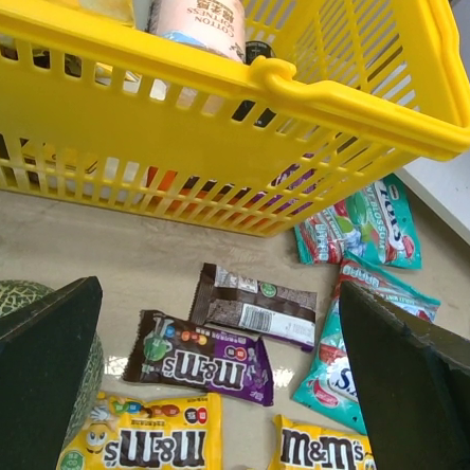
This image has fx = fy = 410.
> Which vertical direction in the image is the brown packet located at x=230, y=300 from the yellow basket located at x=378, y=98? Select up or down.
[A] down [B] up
A
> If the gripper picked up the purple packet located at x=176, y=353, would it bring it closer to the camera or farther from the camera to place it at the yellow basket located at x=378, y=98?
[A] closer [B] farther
A
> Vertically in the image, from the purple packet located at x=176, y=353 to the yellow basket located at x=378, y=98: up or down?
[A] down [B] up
B
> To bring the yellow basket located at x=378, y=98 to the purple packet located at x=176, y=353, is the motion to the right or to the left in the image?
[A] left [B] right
A
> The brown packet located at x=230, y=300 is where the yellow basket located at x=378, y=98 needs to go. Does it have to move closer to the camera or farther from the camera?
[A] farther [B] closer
A
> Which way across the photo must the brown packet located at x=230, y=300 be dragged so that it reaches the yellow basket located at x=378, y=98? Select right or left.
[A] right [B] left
A
